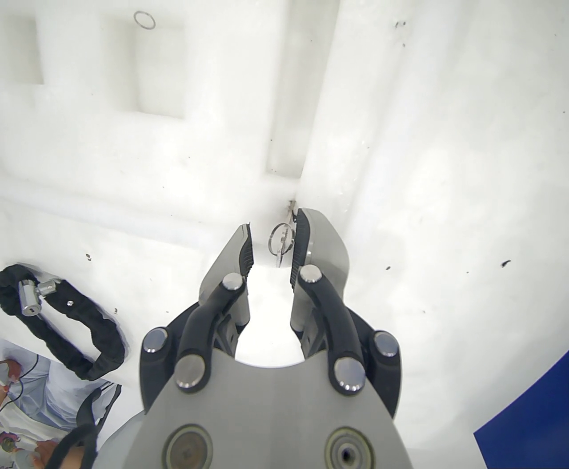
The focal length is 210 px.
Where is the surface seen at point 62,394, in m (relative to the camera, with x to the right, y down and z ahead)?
(-0.628, 0.498, 0.545)

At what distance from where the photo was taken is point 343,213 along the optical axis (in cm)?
15.4

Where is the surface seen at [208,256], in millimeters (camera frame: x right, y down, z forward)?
(-68, 31, 207)

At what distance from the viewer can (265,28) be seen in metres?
0.107

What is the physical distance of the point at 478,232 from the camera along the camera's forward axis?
0.155m

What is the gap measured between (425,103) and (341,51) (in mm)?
59

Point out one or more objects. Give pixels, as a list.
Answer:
- foam block (133, 178)
- key (281, 242)

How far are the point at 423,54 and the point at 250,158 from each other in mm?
115

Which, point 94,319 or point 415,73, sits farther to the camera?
point 94,319

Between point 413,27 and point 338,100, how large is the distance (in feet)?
0.171

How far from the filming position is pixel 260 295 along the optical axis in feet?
0.715

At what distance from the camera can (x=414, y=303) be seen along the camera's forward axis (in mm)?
192

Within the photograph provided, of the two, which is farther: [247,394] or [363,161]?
[363,161]

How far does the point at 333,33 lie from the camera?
0.107 metres

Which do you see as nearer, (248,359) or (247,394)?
(247,394)

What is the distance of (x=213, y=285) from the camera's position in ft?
0.299

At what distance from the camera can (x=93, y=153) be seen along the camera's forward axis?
150mm

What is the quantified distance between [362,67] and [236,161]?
0.091 metres
